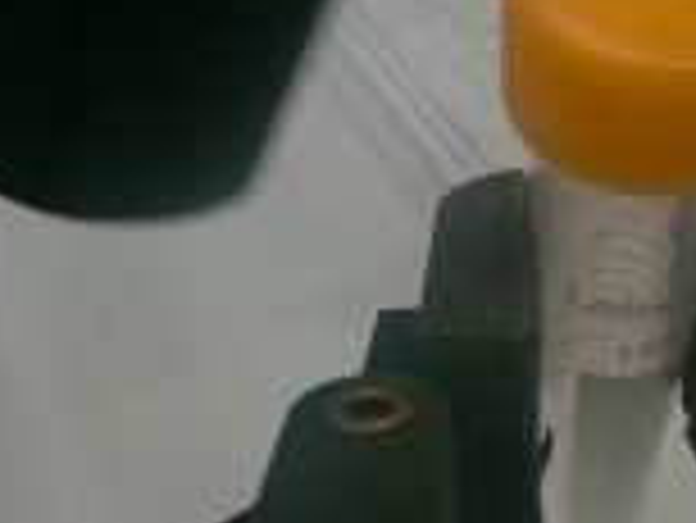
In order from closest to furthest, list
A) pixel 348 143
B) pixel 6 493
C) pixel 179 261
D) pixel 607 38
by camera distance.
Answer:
1. pixel 607 38
2. pixel 6 493
3. pixel 179 261
4. pixel 348 143

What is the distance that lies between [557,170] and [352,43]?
9.05 inches

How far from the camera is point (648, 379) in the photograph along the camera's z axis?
0.267ft

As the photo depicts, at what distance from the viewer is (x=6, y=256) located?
24.6 centimetres

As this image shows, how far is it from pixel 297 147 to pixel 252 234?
0.099 feet

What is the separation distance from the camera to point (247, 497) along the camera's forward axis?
0.669 feet

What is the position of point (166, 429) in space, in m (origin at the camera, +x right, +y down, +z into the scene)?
(-0.036, 0.035, 0.215)

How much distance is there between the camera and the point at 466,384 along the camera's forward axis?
7.0 centimetres

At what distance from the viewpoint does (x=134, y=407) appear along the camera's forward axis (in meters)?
0.219

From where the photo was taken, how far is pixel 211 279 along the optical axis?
238 mm

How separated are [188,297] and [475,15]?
0.094 metres

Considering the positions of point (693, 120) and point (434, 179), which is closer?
point (693, 120)

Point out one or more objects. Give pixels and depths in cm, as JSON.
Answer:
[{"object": "orange-capped tube", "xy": [648, 179], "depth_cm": 5.8}]

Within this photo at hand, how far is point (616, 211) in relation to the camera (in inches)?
2.57

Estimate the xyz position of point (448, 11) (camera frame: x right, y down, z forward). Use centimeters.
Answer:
(2.6, -6.3, 24.9)

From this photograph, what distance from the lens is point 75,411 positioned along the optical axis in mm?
219

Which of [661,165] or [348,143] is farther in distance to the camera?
[348,143]
